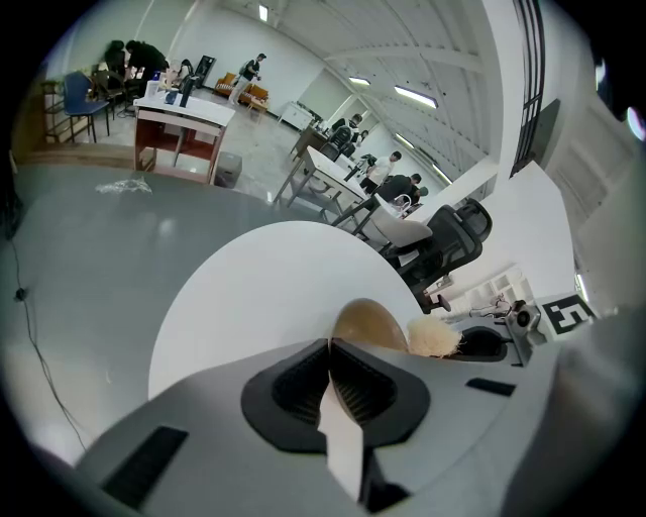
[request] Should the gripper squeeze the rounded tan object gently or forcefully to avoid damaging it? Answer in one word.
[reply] Gently
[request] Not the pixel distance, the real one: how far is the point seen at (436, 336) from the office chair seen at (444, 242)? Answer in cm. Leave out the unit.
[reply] 102
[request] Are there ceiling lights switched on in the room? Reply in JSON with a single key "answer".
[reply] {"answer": "yes"}
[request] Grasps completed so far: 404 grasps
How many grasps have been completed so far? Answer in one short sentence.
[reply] So far, 404 grasps have been completed.
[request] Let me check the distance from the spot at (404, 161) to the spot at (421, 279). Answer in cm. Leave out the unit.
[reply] 556
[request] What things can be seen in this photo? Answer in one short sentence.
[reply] A gripper, a rounded tan object, a pale bristly object, a white table, chairs, desks and several people are in view.
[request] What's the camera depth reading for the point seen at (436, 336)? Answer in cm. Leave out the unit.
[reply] 11
